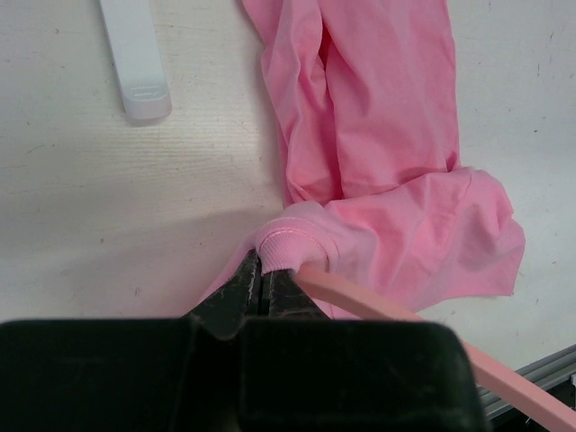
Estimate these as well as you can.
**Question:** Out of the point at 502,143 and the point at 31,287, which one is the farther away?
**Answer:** The point at 502,143

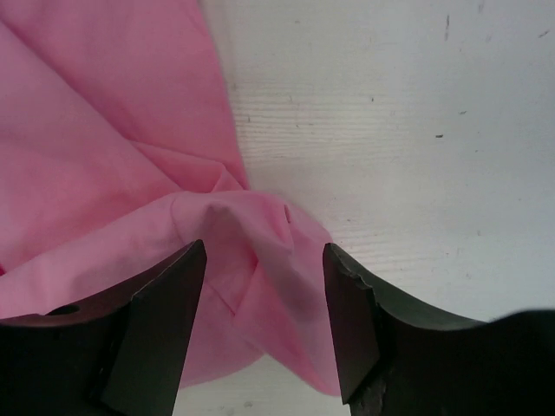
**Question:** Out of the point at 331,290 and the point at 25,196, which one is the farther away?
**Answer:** The point at 25,196

